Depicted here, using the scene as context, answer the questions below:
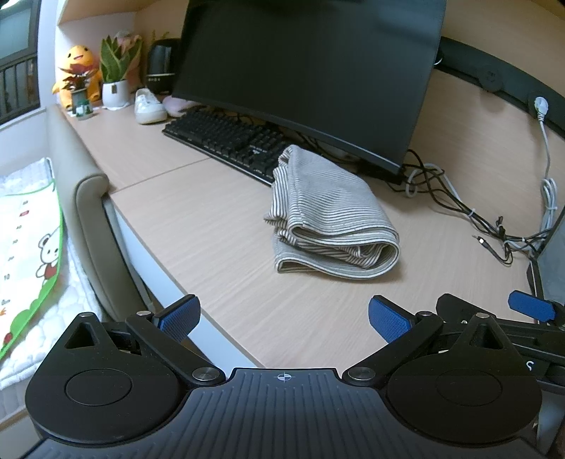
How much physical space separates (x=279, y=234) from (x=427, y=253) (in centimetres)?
24.7

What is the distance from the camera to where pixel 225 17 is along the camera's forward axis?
1.567 ft

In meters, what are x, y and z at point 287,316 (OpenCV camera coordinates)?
(0.005, 0.087, 0.273)

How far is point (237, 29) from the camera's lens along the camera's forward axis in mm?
474

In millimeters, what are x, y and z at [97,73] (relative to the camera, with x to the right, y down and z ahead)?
(-910, -790, 881)

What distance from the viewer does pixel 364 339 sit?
0.847ft

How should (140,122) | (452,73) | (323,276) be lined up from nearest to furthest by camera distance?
(323,276), (452,73), (140,122)

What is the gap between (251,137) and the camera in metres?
0.542

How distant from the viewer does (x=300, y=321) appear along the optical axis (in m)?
0.270

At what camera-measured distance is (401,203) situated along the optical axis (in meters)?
0.503

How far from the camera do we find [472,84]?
1.258 ft

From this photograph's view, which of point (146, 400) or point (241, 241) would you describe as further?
point (241, 241)

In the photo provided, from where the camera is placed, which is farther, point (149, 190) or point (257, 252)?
point (149, 190)

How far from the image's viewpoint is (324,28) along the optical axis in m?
0.368

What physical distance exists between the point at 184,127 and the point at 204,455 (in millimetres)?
693

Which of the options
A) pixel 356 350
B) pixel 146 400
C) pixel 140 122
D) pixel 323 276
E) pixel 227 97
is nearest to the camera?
pixel 146 400

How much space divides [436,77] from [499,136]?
0.611 feet

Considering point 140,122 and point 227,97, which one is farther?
point 140,122

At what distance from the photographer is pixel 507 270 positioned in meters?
0.380

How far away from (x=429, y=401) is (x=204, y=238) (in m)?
0.335

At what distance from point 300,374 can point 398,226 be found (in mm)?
429

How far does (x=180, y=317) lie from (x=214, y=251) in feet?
0.750

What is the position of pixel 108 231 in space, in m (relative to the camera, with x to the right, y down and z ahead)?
(-0.337, -0.006, 0.433)
